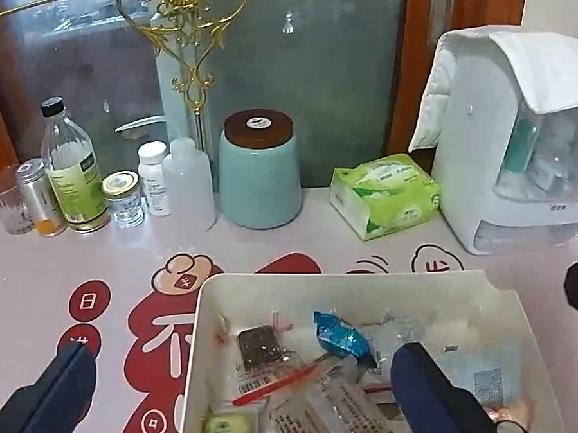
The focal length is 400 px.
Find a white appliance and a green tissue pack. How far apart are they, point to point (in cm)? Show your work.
White appliance: at (530, 150), depth ≈ 36.5 cm
Green tissue pack: at (383, 196), depth ≈ 46.9 cm
Gap in the image plane ≈ 17.0 cm
Depth gap = 46.9 - 36.5 = 10.4 cm
Distance = √(gap in the image plane² + depth gap²) = √(17.0² + 10.4²) = 19.9 cm
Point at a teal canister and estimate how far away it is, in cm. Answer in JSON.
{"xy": [260, 169], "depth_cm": 46.1}
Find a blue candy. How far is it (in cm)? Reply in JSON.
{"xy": [337, 334], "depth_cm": 35.3}
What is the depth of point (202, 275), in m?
0.472
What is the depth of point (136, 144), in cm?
55.6
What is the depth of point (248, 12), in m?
0.441
